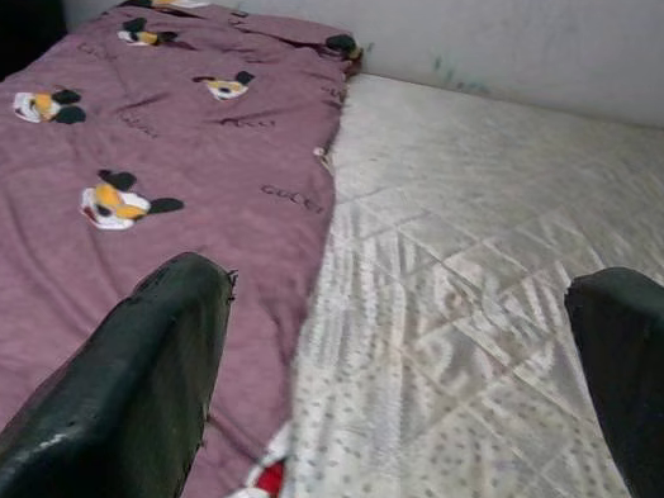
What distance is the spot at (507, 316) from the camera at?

Approximately 681 mm.

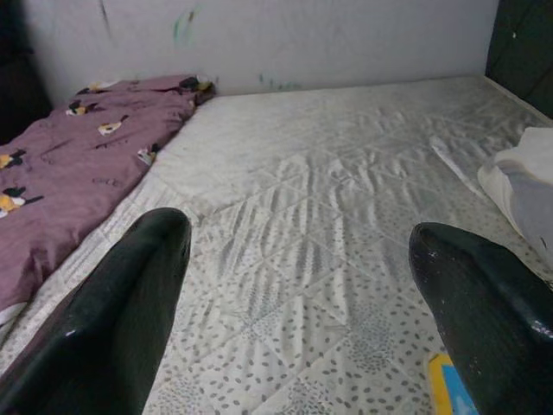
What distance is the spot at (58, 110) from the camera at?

Approximately 1420 mm.

